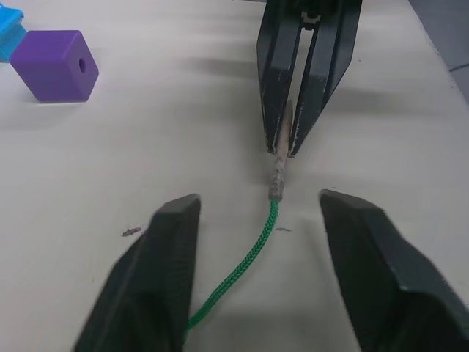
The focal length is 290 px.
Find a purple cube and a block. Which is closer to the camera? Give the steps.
Purple cube: at (54, 62), depth ≈ 14.8 cm
Block: at (12, 31), depth ≈ 19.2 cm
Comparison: 14.8 < 19.2
Closer to the camera: purple cube
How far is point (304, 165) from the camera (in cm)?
12.2
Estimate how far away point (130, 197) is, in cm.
12.4
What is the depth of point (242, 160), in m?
0.129
